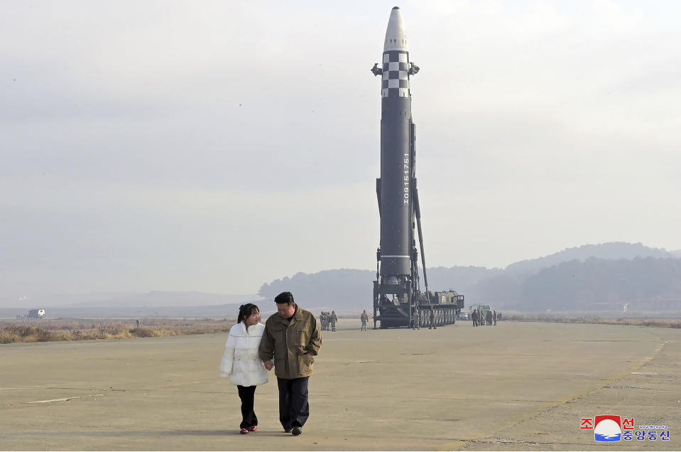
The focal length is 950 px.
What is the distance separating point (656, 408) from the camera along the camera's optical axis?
13.5 meters

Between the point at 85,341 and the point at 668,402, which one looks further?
the point at 85,341

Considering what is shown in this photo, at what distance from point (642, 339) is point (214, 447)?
33267 millimetres

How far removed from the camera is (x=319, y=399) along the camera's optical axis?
1493 centimetres

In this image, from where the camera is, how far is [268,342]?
437 inches

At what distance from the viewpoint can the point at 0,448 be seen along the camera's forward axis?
958 cm

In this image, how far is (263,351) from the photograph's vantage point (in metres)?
11.0

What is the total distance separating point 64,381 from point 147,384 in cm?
177

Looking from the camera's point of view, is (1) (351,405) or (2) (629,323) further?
(2) (629,323)

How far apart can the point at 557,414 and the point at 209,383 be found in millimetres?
7274

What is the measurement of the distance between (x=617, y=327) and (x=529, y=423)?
54.0 meters

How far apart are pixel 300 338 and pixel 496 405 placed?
422 cm

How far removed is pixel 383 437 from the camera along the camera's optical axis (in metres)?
10.7

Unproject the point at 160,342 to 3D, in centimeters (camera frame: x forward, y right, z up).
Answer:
(3766, -715, -465)

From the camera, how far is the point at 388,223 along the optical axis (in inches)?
2271

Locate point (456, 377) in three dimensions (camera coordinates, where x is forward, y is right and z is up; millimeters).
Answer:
(19141, 2342, -3054)

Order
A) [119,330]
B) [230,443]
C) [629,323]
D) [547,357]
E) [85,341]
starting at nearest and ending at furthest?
[230,443] < [547,357] < [85,341] < [119,330] < [629,323]

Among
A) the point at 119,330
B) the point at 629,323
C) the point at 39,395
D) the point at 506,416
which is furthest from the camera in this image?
the point at 629,323

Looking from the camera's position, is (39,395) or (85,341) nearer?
(39,395)

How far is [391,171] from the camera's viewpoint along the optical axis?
56844mm

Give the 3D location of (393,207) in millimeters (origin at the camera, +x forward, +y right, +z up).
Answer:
(57281, 3225, 1140)

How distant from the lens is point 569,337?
137 ft

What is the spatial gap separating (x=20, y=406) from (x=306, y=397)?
192 inches
